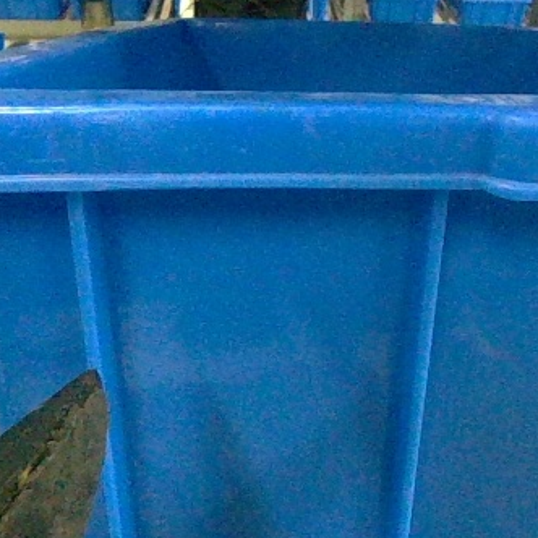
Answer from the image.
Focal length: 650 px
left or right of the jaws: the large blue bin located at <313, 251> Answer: left
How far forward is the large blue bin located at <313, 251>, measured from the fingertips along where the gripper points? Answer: ~4.8 cm
